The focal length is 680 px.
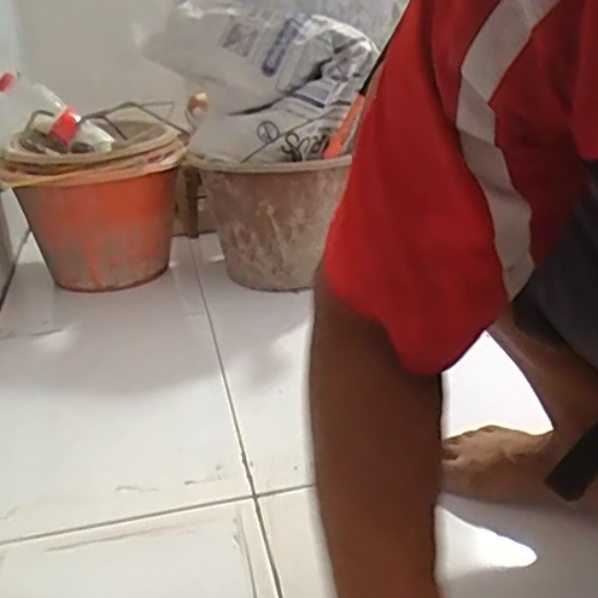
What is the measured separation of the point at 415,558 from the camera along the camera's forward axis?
1.122 ft

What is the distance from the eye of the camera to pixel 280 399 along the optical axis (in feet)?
2.49

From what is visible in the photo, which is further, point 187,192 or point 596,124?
point 187,192

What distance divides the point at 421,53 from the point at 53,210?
30.35 inches

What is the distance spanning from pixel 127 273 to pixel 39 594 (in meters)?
0.61

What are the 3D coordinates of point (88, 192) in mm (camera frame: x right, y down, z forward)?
(-294, -149, 958)

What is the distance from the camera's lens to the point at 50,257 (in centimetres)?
107.9

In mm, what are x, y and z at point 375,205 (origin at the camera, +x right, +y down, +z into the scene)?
(39, -48, 347)

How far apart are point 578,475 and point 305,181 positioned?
22.62 inches

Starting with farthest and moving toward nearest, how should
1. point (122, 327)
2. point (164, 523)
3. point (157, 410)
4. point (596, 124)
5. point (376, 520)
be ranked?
point (122, 327), point (157, 410), point (164, 523), point (376, 520), point (596, 124)

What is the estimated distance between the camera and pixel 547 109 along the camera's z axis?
0.26 meters

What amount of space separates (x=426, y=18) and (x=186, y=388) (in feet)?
2.07

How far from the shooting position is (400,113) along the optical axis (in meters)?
0.30

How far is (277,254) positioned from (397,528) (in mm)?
684

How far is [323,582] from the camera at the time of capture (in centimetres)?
55.0

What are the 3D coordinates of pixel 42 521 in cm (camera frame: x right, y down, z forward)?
(-22.5, 19.6, 60.6)

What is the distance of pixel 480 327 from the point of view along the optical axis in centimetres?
34.8

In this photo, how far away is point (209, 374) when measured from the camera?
0.86 metres

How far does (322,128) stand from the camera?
959mm

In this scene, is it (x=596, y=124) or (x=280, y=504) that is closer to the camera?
(x=596, y=124)

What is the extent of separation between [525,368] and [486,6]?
0.38m

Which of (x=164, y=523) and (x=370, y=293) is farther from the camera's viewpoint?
(x=164, y=523)

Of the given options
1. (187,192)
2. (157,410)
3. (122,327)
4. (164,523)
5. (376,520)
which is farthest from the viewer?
(187,192)
